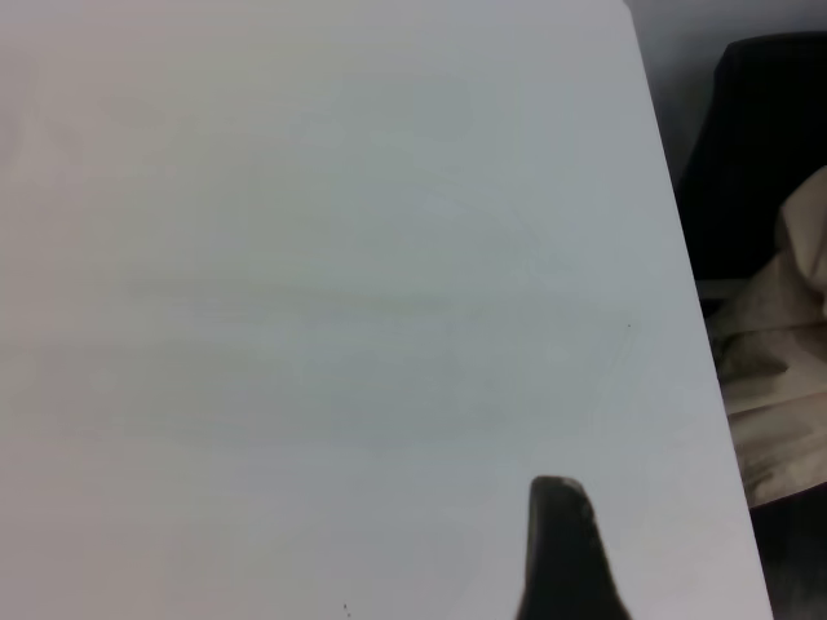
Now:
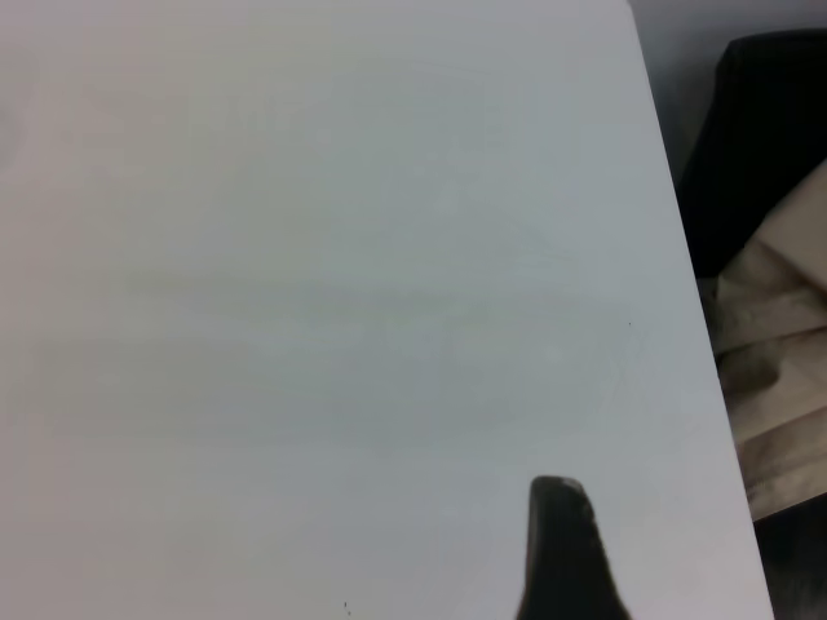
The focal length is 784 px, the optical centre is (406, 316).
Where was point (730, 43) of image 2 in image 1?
[729, 45]
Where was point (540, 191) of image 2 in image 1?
[539, 194]
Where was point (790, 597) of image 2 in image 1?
[789, 598]
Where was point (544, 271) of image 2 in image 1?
[543, 273]
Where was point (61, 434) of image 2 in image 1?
[63, 435]
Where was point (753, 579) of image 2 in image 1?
[751, 579]
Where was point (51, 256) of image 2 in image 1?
[53, 258]
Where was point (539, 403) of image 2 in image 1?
[538, 404]
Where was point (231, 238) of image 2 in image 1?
[233, 240]
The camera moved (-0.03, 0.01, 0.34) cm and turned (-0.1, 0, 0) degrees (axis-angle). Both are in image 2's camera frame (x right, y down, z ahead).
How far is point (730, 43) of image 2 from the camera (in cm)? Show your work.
In image 1: (729, 45)
Lens distortion: small
Corrected for the turn = (729, 45) rotated by (0.1, 0, 0) degrees = (729, 43)
Parallax in x = 729 − 730 = -1 px, too small to triangulate
Depth by eye ≈ 85.3 cm
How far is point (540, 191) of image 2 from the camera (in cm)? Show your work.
In image 1: (539, 194)
Lens distortion: small
Corrected for the turn = (539, 194) rotated by (0.1, 0, 0) degrees = (539, 193)
Parallax in y = 193 − 191 = 2 px, too small to triangulate
Depth by eye ≈ 56.8 cm
